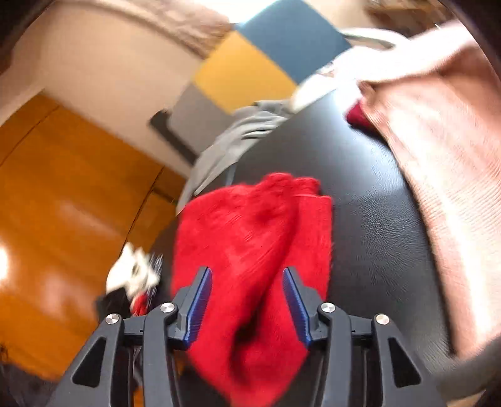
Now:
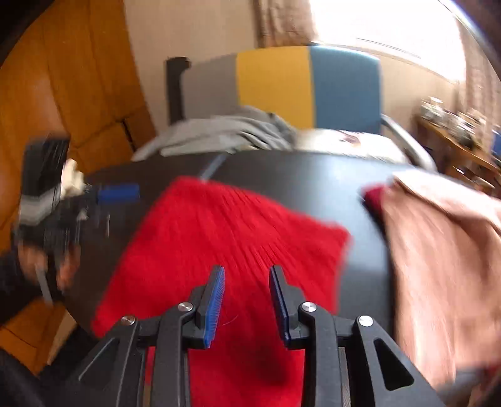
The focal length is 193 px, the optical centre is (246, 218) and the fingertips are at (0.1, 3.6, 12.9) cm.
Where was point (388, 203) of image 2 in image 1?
[370, 110]
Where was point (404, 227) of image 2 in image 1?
[397, 123]
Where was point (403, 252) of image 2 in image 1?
[408, 153]
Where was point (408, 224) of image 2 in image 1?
[400, 117]
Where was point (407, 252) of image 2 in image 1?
[412, 151]
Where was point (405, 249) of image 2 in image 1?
[408, 149]
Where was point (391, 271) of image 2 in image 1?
[407, 183]
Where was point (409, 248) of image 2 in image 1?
[413, 144]
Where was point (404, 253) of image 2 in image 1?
[410, 154]
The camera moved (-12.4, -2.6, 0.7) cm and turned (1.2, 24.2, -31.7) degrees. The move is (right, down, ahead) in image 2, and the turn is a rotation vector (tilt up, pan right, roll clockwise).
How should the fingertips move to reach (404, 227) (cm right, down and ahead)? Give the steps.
In image 1: (397, 123)
Lens distortion: too large to triangulate
Depth ≈ 21.7 cm
Right of the camera ≈ 23.8 cm
Down from the camera ≈ 1.4 cm
From the fingertips = (right, down, depth) − fingertips = (23.8, 1.4, 21.7) − (0.1, 3.6, 12.9) = (23.7, -2.2, 8.8) cm
Between the fingers? no
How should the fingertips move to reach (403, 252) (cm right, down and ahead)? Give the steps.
In image 1: (408, 153)
Lens distortion: too large to triangulate
Depth ≈ 19.0 cm
Right of the camera ≈ 20.9 cm
Down from the camera ≈ 4.5 cm
From the fingertips = (right, down, depth) − fingertips = (20.9, 4.5, 19.0) − (0.1, 3.6, 12.9) = (20.8, 0.9, 6.1) cm
Between the fingers? no
